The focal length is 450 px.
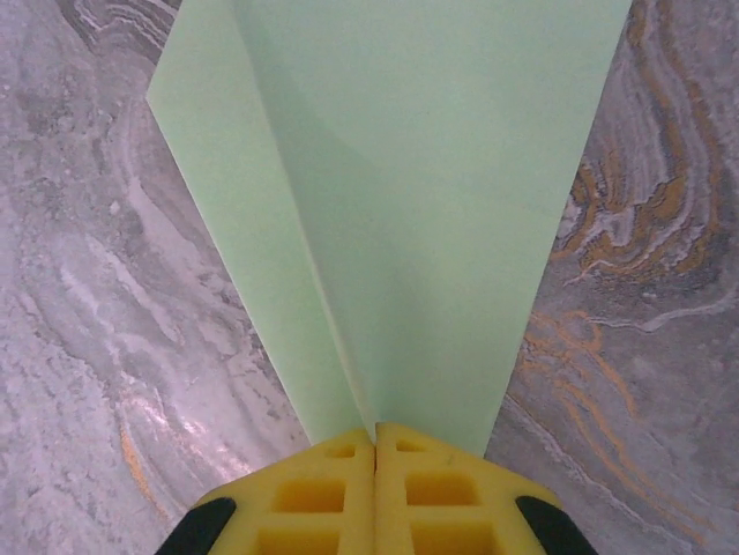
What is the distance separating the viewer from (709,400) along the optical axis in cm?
9.4

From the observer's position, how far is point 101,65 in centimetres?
10.7

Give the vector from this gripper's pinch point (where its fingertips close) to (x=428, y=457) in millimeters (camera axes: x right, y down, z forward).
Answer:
(9, -6, -18)

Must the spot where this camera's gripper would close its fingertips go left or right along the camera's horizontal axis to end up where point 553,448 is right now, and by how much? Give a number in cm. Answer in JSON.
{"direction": "right", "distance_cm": 3.8}

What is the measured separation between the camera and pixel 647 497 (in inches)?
3.68

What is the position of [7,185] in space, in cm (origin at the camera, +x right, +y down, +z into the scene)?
(-8.7, -2.2, 10.7)

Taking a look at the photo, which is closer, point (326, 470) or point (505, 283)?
point (326, 470)

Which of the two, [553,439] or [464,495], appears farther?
[553,439]

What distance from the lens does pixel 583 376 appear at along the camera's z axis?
96mm

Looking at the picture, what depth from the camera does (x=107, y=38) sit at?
4.21 inches

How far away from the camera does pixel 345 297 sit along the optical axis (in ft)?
0.33

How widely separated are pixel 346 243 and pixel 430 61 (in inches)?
1.74

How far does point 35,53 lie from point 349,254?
3.59 inches

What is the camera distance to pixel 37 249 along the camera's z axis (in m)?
0.11

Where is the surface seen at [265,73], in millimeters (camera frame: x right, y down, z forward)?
(-24, -47, 104)

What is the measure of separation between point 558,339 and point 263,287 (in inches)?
2.57

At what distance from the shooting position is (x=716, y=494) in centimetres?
9.3

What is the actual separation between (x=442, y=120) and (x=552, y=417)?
6.8 centimetres

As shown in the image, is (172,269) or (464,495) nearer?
(464,495)

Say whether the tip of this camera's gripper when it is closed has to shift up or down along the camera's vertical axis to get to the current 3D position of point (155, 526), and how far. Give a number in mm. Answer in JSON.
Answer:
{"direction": "down", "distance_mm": 21}

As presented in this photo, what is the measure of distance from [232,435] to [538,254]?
7.8 cm

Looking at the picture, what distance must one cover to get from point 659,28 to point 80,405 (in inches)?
6.12

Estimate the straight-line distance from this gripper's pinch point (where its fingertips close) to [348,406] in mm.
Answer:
11

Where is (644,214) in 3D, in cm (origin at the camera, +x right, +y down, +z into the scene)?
(5.9, -1.4, 9.6)

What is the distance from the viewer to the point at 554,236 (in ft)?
0.32
